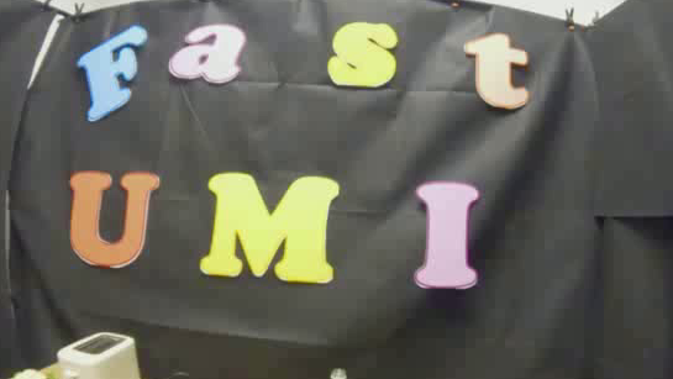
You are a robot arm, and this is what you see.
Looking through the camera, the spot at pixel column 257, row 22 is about 1160 mm away.
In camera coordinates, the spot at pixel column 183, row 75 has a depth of 1133 mm.
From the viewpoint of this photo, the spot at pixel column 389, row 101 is 1077 mm away.
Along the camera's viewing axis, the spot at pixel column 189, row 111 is 1105 mm out.
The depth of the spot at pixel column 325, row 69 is 1114 mm.
